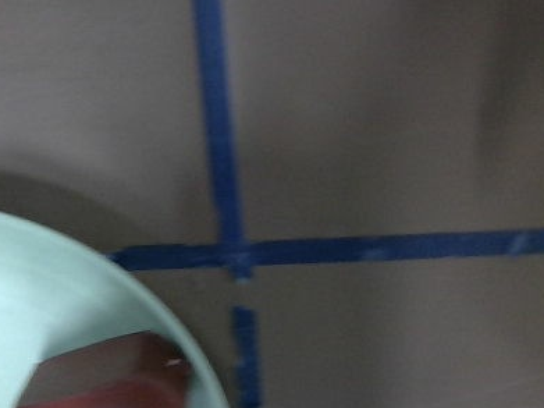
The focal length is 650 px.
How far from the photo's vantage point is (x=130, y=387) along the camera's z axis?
0.205 meters

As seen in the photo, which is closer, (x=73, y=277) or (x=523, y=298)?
(x=73, y=277)

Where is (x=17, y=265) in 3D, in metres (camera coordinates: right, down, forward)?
(-0.093, 0.022, 0.230)

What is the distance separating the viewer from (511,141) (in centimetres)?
23.6

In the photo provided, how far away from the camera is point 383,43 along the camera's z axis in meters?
0.225

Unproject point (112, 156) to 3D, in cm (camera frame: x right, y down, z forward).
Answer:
(-5.7, -1.7, 22.8)

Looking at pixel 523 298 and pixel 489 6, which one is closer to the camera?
pixel 489 6

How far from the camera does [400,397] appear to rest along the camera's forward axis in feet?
0.853

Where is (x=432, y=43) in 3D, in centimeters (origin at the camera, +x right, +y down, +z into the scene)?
(5.4, -5.5, 22.6)

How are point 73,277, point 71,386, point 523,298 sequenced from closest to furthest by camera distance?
point 71,386
point 73,277
point 523,298

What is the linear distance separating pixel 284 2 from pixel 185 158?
63 millimetres

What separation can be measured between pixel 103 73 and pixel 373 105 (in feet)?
0.309

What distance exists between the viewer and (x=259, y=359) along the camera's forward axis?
25.2 cm

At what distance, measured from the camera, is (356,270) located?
24.5 centimetres

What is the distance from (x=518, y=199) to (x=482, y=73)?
0.159ft

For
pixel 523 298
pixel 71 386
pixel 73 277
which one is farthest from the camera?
pixel 523 298

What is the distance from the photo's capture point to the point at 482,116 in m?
0.233

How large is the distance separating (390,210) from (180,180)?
7.8 centimetres

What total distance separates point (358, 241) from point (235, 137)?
0.060 meters

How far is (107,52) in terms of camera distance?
0.219m

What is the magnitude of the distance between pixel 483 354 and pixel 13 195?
7.45 inches

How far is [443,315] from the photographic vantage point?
252 mm

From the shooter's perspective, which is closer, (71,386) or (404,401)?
(71,386)
